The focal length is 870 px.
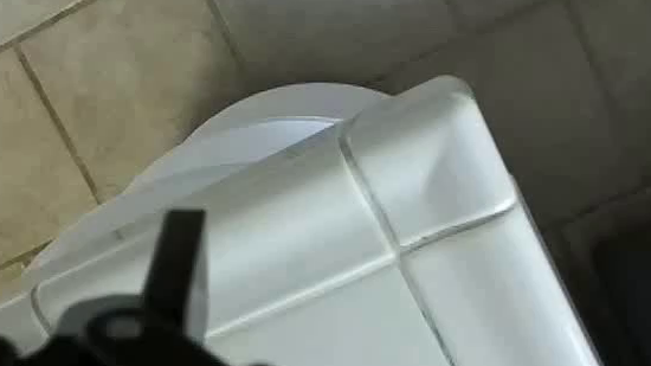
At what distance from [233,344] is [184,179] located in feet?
1.137

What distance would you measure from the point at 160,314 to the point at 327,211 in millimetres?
234

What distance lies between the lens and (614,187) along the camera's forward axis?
1276 millimetres

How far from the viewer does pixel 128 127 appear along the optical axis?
133.1 centimetres

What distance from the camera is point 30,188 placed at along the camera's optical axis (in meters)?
1.372

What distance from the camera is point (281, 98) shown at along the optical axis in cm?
113.4

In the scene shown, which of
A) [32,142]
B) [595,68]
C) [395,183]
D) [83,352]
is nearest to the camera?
[83,352]

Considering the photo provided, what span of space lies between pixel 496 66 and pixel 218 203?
948 millimetres

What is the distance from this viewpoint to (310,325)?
0.372m

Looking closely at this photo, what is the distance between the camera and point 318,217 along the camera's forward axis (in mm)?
355

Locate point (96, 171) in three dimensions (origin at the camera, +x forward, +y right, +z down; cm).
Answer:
(135.3, -36.3, -1.9)

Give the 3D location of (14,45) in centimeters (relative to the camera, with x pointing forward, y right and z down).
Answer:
(131.6, -48.4, -21.4)

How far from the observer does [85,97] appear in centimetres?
132.5

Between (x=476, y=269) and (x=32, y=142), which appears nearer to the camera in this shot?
(x=476, y=269)

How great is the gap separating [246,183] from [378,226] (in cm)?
5.9

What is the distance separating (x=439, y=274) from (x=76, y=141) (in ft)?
3.551

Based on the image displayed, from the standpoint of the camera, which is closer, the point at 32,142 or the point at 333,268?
the point at 333,268

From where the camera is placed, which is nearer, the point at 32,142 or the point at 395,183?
the point at 395,183

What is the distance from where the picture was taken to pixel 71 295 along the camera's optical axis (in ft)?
1.238

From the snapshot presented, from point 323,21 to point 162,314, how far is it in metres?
1.170

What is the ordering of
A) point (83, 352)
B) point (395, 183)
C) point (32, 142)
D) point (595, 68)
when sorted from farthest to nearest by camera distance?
point (32, 142)
point (595, 68)
point (395, 183)
point (83, 352)

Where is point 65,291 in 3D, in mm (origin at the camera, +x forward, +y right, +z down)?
(379, -115, 48)

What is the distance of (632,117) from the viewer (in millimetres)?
1250
